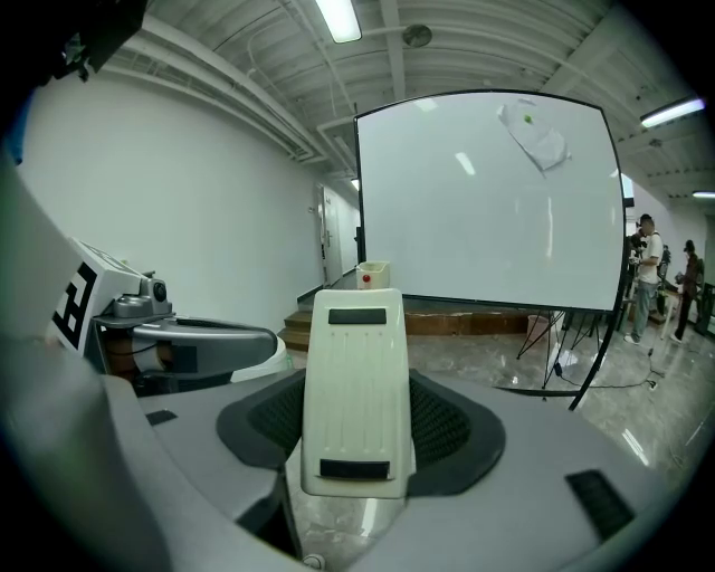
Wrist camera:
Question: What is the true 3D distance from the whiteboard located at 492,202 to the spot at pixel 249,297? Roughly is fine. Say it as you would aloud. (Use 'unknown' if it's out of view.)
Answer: Two thousand two hundred forty-nine millimetres

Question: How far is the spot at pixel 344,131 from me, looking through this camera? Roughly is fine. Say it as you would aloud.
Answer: One thousand eight hundred forty millimetres

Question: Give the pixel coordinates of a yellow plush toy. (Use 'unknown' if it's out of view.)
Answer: unknown

